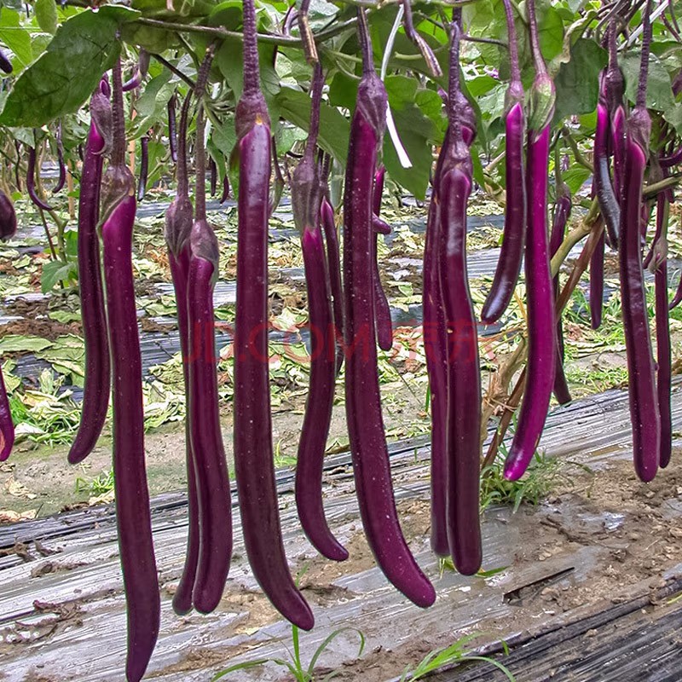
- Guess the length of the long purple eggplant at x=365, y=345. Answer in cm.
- The length of the long purple eggplant at x=365, y=345 is about 39.4 cm.
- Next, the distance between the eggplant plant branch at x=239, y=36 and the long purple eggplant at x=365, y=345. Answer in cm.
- The segment joining the eggplant plant branch at x=239, y=36 and the long purple eggplant at x=365, y=345 has a length of 26.3 cm.
